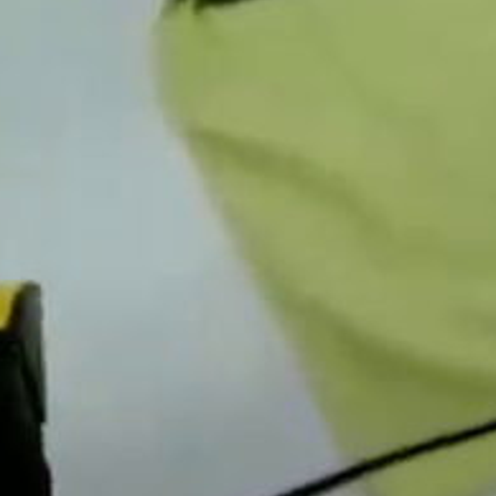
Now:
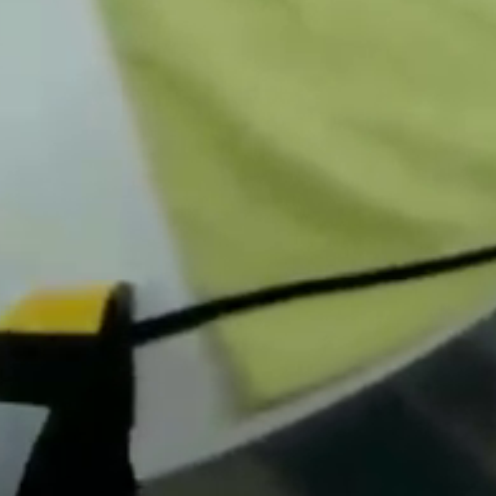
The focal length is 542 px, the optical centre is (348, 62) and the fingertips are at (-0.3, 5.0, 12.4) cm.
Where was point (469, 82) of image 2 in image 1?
out of view
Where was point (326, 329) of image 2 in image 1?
[456, 467]
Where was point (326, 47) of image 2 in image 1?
[417, 258]
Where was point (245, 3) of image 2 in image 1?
[354, 243]
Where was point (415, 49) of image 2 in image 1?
out of view
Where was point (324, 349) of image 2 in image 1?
[455, 482]
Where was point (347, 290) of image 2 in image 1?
[471, 439]
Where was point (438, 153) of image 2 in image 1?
out of view
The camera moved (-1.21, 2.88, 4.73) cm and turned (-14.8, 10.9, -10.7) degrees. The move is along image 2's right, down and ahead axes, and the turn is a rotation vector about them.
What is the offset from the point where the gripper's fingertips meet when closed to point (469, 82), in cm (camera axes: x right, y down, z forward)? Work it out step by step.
Same point in image 1: out of view, so can't triangulate
Depth by eye ≈ 17.9 cm
Right of the camera = (x - centre x) × depth / focal length = (469 - 348) × 17.9 / 542 = 4.0 cm
Down from the camera = (y - centre y) × depth / focal length = (82 - 62) × 17.9 / 542 = 0.7 cm
Offset = (right, down, depth) - fingertips = (4.0, 0.7, 17.9) - (-0.3, 5.0, 12.4) = (4.3, -4.3, 5.5) cm
If I closed now, would that point be between the fingertips? no
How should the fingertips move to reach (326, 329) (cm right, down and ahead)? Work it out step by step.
Same point in image 1: (456, 467)
Lens distortion: too large to triangulate
Depth by eye ≈ 13.3 cm
Right of the camera ≈ -0.6 cm
Down from the camera ≈ 7.2 cm
Offset = (right, down, depth) - fingertips = (-0.6, 7.2, 13.3) - (-0.3, 5.0, 12.4) = (-0.3, 2.2, 0.9) cm
If I closed now, would that point be between the fingertips? no
